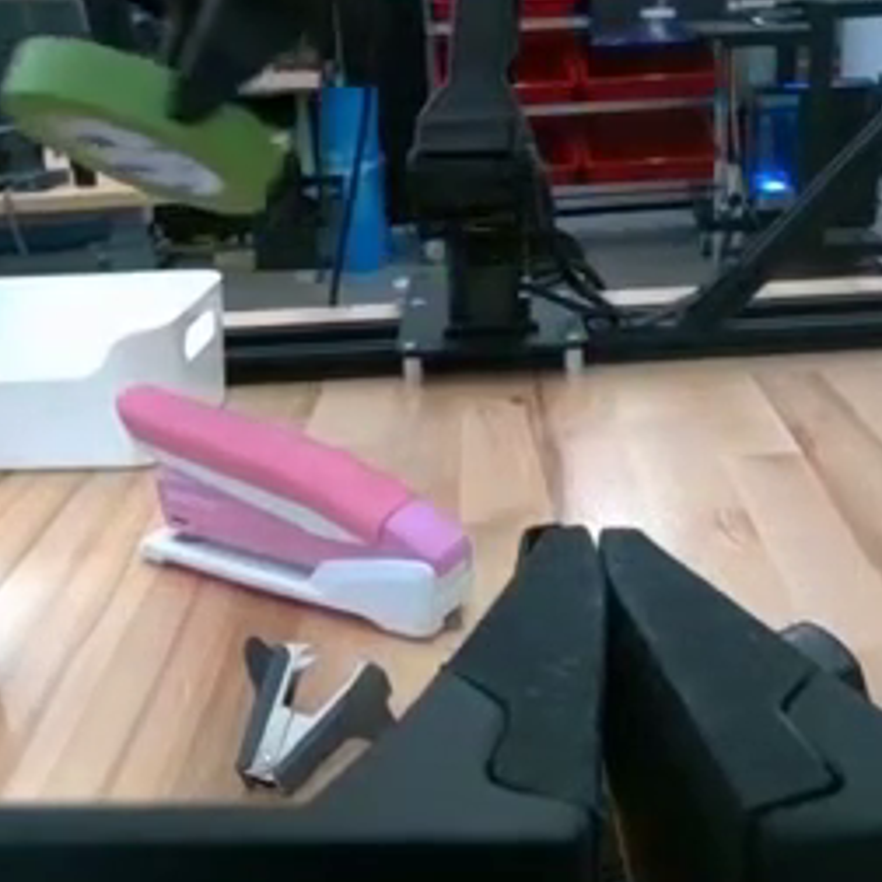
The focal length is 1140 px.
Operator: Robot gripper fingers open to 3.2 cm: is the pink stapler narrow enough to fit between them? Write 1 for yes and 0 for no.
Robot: 0
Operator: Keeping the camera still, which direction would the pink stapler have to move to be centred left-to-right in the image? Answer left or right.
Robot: right
